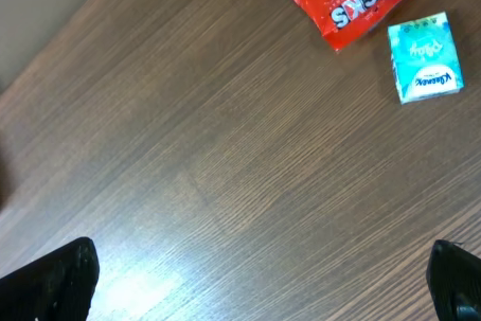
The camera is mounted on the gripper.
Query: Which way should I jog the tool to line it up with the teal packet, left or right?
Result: right
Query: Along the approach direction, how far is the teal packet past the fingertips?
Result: about 238 mm
